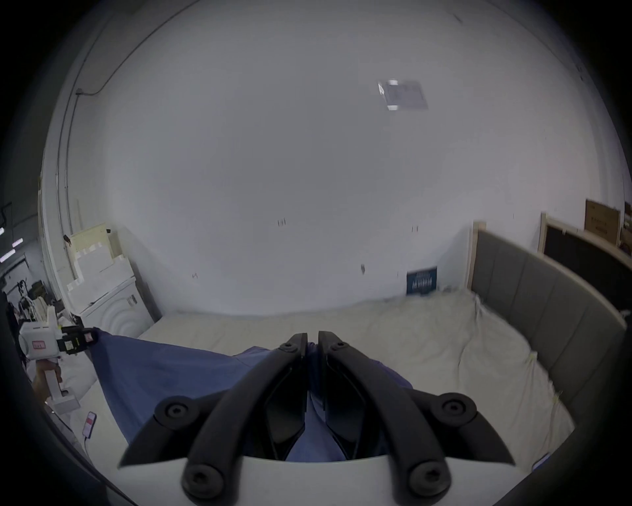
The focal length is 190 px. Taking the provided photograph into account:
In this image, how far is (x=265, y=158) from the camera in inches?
29.79

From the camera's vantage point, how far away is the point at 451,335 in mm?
529

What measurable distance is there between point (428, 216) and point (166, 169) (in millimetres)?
1450

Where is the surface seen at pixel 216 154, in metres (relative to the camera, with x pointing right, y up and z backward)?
(-0.496, 0.492, -0.761)

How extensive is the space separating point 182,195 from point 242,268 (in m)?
0.550

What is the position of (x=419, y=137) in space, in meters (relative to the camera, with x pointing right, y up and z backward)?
(0.466, 0.524, -0.655)

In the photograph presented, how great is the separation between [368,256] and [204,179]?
917 millimetres

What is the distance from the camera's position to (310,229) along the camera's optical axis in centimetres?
84.6

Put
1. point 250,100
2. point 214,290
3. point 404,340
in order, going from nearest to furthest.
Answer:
1. point 404,340
2. point 250,100
3. point 214,290

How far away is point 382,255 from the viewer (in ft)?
2.806

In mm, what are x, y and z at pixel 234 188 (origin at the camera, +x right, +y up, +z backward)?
(-397, 313, -813)

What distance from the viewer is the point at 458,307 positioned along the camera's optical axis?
0.643 metres

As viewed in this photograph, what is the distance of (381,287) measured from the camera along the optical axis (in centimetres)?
90.6

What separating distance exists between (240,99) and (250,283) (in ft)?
3.153

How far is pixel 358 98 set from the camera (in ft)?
2.061

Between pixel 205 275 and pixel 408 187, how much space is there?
1185 millimetres

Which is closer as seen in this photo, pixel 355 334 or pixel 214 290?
pixel 355 334

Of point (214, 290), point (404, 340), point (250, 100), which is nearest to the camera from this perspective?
point (404, 340)

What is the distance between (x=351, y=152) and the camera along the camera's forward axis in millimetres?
720

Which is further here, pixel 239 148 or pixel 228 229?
pixel 228 229

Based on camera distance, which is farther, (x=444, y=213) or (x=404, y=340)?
(x=444, y=213)

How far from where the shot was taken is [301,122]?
691 mm

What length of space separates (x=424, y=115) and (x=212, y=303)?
157.0 centimetres
